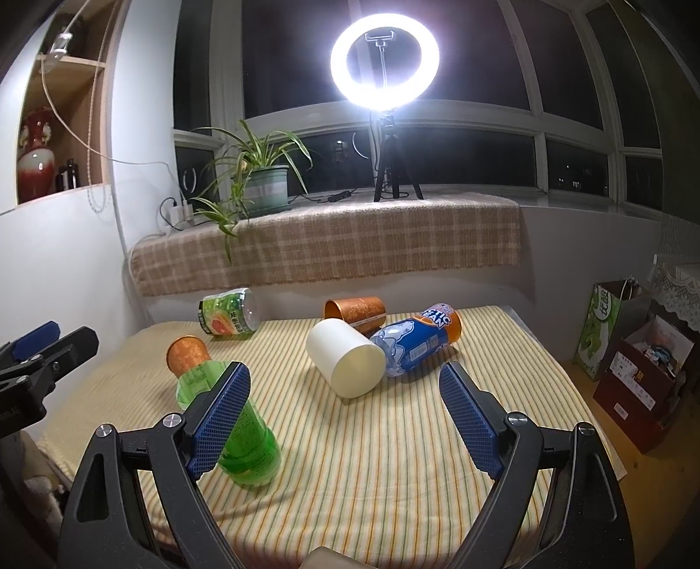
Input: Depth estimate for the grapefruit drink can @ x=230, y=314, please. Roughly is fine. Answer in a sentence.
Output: I'd estimate 429 mm.
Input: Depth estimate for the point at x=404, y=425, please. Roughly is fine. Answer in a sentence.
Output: I'd estimate 258 mm.
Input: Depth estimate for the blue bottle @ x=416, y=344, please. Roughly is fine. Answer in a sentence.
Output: I'd estimate 316 mm.
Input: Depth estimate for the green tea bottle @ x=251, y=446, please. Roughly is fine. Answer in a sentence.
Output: I'd estimate 187 mm.
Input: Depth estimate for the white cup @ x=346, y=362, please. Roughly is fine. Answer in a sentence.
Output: I'd estimate 285 mm.
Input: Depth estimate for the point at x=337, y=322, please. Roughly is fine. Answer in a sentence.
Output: I'd estimate 348 mm.
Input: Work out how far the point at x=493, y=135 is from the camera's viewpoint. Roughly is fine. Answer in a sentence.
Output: I'd estimate 1016 mm.
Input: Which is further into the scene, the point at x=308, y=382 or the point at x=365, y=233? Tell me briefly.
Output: Farther: the point at x=365, y=233
